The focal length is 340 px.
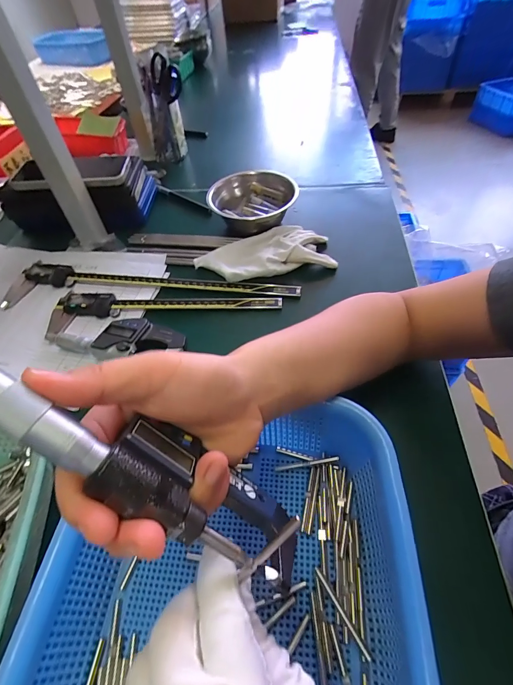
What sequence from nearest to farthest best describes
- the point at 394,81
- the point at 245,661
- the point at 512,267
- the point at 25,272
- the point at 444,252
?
1. the point at 245,661
2. the point at 512,267
3. the point at 25,272
4. the point at 444,252
5. the point at 394,81

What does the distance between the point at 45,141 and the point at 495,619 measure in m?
0.676

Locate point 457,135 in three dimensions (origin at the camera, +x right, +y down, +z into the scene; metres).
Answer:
(1.175, -1.212, 2.004)

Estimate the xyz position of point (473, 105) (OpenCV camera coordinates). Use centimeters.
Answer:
(132.7, -144.8, 209.5)

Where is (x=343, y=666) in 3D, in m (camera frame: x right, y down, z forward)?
(0.054, 0.201, 0.213)

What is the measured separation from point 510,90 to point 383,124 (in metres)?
0.689

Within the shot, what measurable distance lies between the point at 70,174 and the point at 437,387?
49.3 centimetres

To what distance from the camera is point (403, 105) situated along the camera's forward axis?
213.3 centimetres

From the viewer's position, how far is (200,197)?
59.2 cm

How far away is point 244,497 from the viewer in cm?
18.5

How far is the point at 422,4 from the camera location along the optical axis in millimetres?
1788

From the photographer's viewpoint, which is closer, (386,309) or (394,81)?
(386,309)

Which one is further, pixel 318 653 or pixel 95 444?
pixel 318 653

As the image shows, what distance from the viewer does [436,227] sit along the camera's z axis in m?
1.658

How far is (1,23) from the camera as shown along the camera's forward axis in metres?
0.309

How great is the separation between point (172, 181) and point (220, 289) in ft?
1.246

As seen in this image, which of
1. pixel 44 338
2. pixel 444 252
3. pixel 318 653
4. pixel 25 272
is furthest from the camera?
pixel 444 252

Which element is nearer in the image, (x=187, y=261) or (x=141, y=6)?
(x=187, y=261)

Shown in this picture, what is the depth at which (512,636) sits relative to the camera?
1.048ft

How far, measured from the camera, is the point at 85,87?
0.896 metres

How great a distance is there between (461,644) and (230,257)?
0.473m

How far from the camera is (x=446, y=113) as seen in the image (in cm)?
211.5

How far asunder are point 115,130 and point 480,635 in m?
0.867
